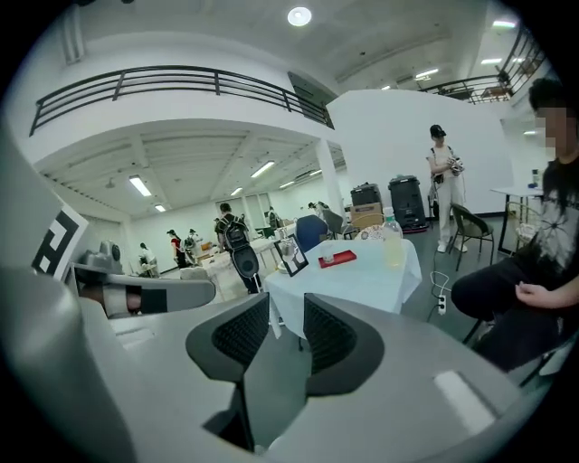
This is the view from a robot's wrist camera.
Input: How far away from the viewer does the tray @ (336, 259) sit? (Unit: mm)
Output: About 716 mm
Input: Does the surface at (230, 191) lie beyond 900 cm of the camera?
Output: Nope
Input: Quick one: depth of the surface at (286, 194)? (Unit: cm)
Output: About 585.5 cm
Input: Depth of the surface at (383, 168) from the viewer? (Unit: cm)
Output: About 256.4 cm
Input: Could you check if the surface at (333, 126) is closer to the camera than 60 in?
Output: Nope
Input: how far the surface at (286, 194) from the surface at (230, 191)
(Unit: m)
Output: About 2.372 m
